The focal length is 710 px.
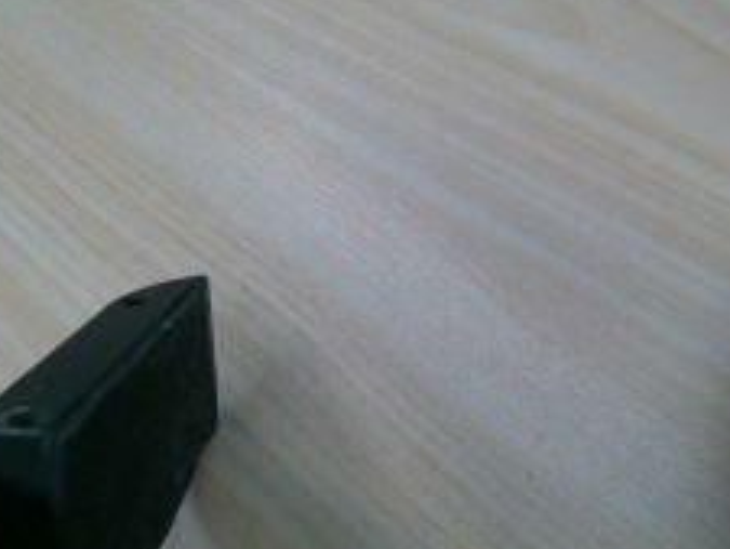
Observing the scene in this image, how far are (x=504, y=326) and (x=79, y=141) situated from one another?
0.082 m

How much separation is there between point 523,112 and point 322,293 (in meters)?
0.050

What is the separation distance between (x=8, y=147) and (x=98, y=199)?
0.072 feet

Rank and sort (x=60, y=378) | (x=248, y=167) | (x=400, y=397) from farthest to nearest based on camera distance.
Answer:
(x=248, y=167) → (x=400, y=397) → (x=60, y=378)

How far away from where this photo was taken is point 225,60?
13.7cm

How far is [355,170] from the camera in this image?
0.402ft

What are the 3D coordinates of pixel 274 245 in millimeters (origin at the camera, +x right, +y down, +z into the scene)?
(-14, -5, 116)

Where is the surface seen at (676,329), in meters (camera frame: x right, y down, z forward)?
(0.048, 0.008, 0.104)

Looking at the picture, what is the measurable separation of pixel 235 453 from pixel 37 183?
0.061 metres

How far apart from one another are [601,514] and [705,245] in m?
0.047

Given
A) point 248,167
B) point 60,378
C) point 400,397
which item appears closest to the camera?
point 60,378

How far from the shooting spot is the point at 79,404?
0.208 feet

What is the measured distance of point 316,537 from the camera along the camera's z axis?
0.311 feet

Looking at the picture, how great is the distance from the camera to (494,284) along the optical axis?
11.0 centimetres

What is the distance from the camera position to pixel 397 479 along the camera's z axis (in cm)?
9.7

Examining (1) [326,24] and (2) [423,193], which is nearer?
(2) [423,193]

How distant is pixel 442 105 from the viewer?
0.128m

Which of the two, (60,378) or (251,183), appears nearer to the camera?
(60,378)

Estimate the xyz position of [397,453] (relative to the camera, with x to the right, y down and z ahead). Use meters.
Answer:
(0.005, 0.025, 0.099)

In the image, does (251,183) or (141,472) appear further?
(251,183)

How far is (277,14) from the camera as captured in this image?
0.465 ft

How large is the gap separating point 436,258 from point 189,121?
2.07 inches

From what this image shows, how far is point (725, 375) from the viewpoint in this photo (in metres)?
0.100
